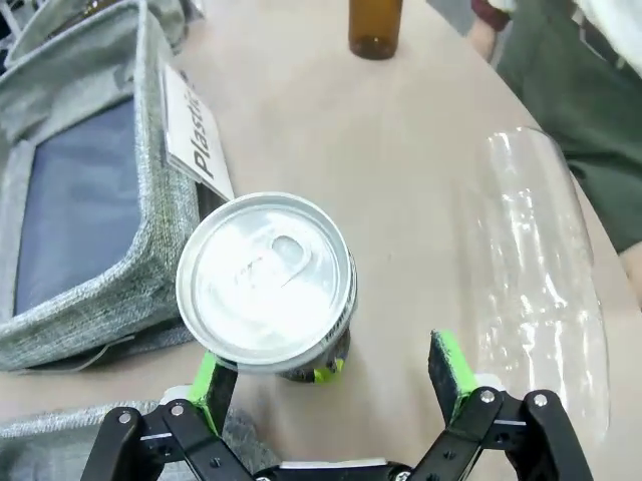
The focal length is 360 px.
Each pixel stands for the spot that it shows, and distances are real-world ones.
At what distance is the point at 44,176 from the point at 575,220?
44.3 centimetres

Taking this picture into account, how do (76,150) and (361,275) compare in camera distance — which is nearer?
(361,275)

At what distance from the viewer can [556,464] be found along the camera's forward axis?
0.206 ft

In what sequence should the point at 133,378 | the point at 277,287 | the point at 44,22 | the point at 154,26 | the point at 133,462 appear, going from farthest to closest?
the point at 44,22 → the point at 154,26 → the point at 133,378 → the point at 277,287 → the point at 133,462

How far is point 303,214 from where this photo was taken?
0.369 ft

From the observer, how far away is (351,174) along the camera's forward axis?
28.2cm

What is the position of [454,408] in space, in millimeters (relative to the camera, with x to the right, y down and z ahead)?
(41, 50, 101)

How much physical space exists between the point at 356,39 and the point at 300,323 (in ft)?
1.091

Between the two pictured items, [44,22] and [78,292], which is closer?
[78,292]

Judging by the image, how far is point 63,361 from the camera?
18.8 cm

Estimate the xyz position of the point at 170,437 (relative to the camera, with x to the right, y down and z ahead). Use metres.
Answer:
(-0.041, 0.051, 0.084)

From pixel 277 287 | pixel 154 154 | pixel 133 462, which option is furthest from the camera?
pixel 154 154

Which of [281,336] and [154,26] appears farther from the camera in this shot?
[154,26]

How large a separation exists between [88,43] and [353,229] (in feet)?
1.035

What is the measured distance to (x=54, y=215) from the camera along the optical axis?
0.878 feet

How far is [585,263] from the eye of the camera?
163 mm

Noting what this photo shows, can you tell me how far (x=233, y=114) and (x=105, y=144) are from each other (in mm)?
129

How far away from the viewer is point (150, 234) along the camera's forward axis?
0.147m

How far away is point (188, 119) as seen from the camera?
0.244m

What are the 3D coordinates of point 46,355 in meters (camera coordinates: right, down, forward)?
(-0.165, 0.064, 0.168)

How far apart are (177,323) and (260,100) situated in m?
0.218

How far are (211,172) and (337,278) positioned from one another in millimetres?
170

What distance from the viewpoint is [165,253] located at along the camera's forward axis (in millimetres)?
159
